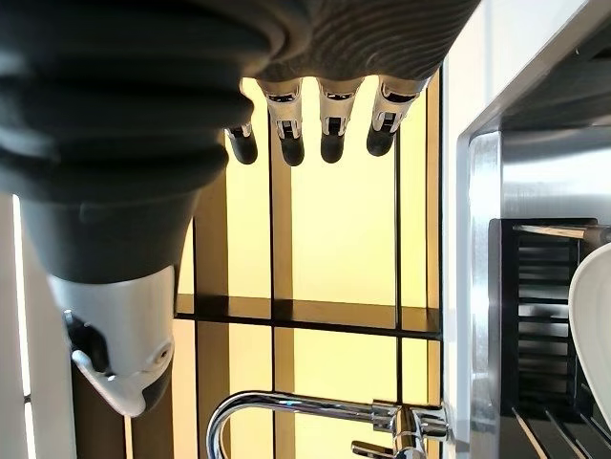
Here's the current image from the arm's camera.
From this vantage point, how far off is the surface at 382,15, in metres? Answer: ~0.063 m
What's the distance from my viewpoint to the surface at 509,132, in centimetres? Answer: ~31.3 cm
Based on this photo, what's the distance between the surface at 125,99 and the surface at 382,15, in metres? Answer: ~0.053 m
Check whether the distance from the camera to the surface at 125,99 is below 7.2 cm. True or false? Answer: true
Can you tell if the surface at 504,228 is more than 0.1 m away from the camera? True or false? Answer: true
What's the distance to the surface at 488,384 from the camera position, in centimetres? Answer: ~35.6 cm
